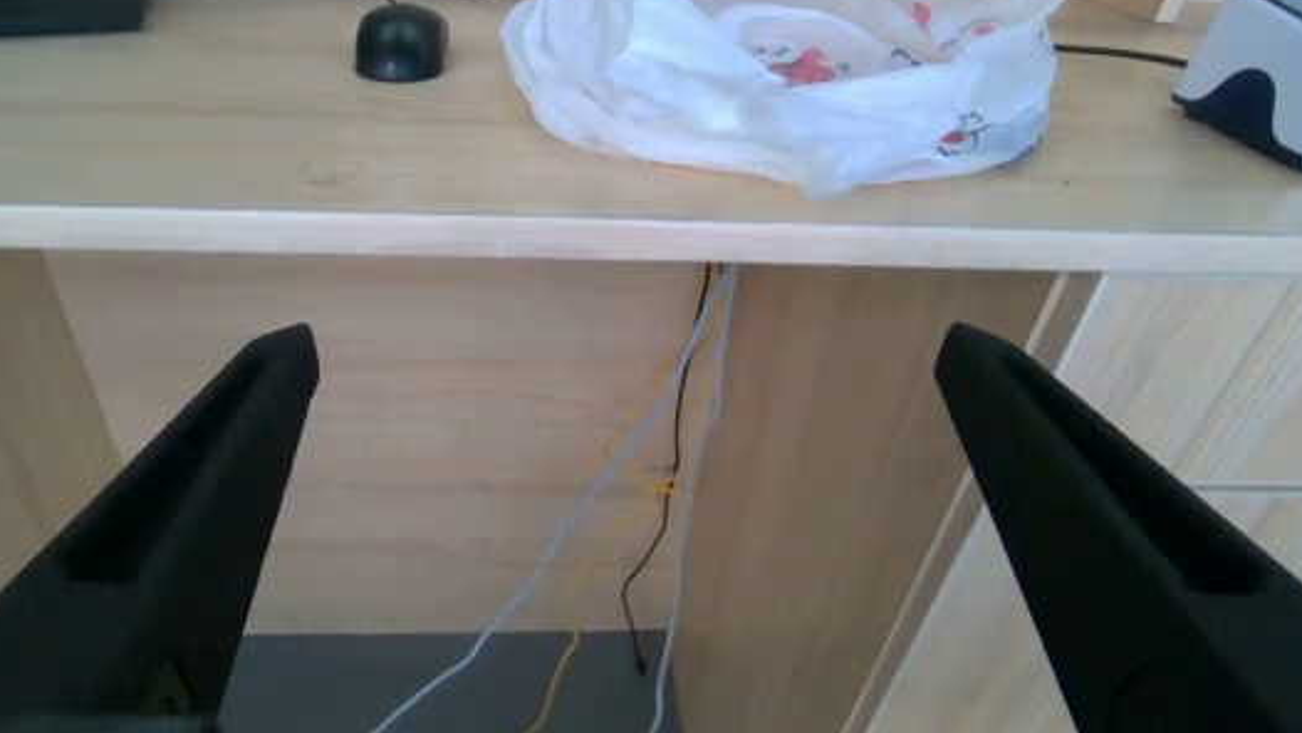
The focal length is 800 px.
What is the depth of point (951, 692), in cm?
52.5
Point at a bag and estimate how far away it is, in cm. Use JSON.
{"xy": [813, 55], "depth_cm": 47.6}
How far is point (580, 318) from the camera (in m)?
0.863
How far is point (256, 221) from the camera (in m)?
0.312
